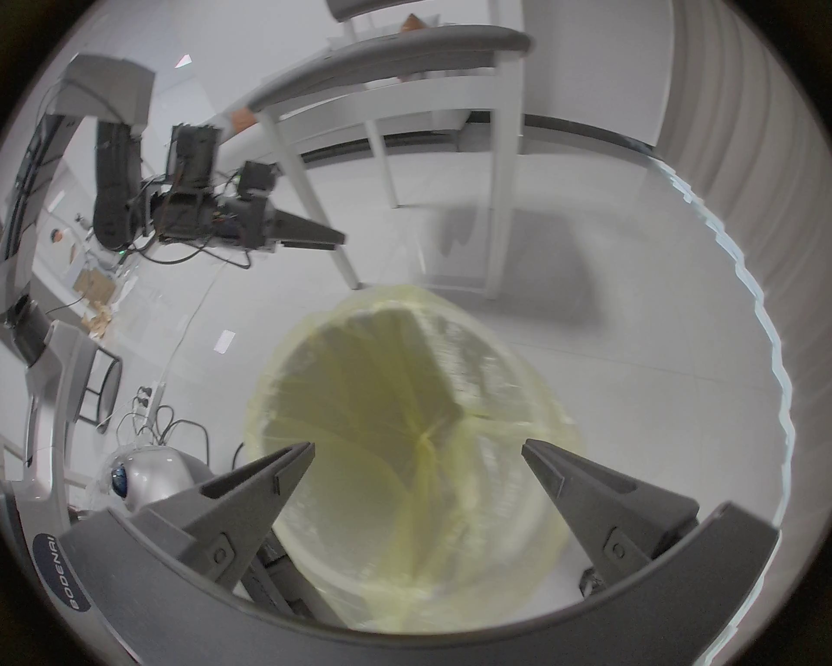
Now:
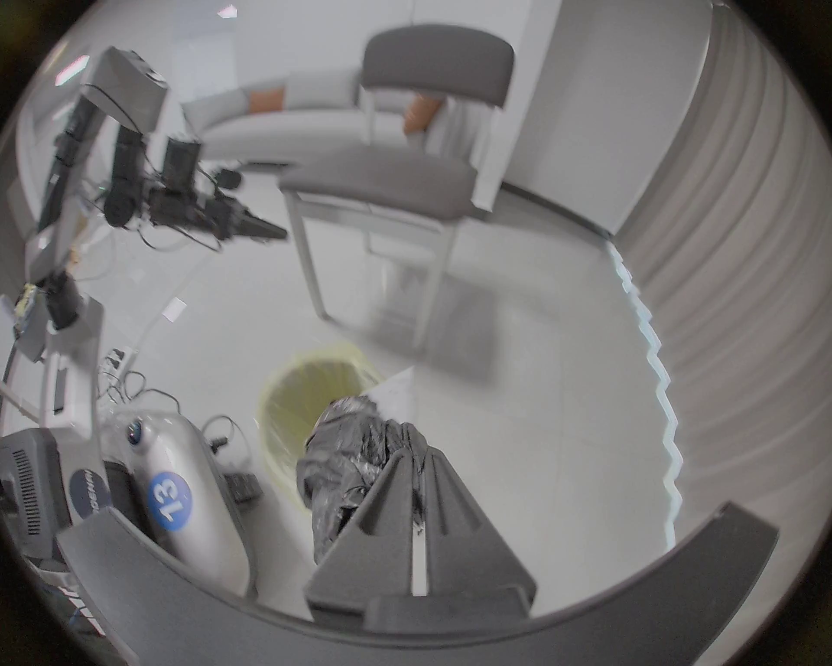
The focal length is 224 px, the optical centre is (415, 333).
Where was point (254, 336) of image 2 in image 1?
[278, 333]
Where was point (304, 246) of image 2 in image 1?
[306, 188]
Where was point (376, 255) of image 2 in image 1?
[407, 207]
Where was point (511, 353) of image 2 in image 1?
[610, 283]
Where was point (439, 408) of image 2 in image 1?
[545, 373]
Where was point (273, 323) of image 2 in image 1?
[298, 312]
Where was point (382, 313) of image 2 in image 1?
[432, 265]
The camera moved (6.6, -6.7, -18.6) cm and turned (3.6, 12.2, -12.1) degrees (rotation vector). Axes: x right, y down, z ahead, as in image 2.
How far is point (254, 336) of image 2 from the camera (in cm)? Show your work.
Match in image 1: (278, 333)
Lens distortion: too large to triangulate
Depth by eye ~ 62.9 cm
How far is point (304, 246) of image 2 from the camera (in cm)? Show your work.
Match in image 1: (306, 188)
Lens distortion: too large to triangulate
Depth by eye ~ 48.9 cm
